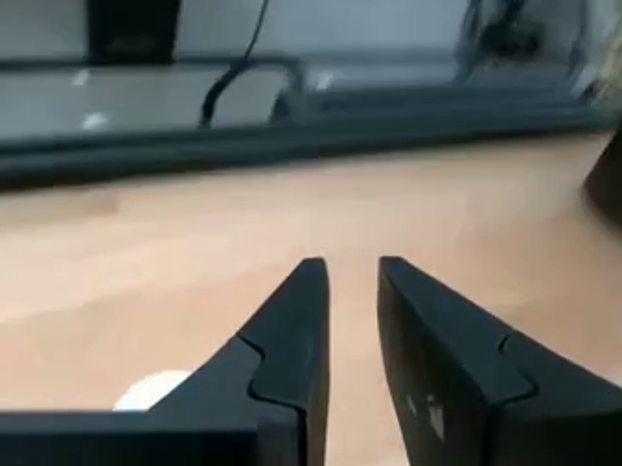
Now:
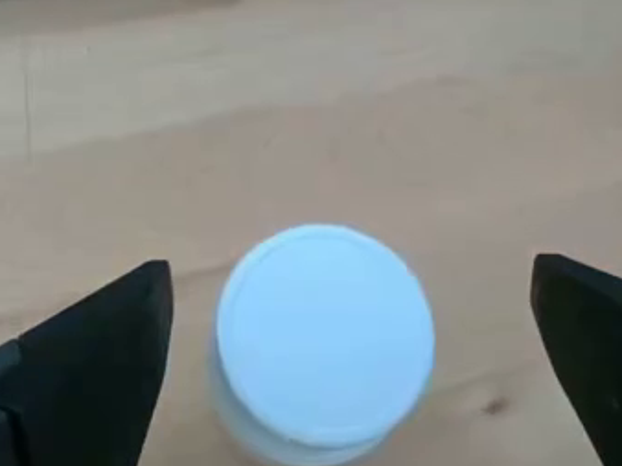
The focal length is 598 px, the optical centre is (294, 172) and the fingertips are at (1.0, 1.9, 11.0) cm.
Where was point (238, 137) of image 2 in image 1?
[116, 311]
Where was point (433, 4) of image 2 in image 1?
[268, 212]
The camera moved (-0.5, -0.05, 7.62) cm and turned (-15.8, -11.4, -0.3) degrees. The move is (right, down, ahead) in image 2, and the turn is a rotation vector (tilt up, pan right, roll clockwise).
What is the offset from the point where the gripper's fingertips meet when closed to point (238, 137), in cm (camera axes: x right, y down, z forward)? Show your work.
Same point in image 1: (116, 311)
Lens distortion: small
Corrected for the turn = (116, 311) rotated by (15.8, 11.4, 0.3) degrees = (243, 141)
Shift in x = 243 - 238 = 5 px, too small to triangulate
Estimated depth ≈ 18.9 cm
Right of the camera = (x - centre x) · depth / focal length = (238 - 294) · 18.9 / 598 = -1.8 cm
Down from the camera = (y - centre y) · depth / focal length = (137 - 172) · 18.9 / 598 = -1.1 cm
Offset = (right, down, depth) - fingertips = (-1.8, -1.1, 18.9) - (1.0, 1.9, 11.0) = (-2.8, -3.0, 7.9) cm
Between the fingers? no
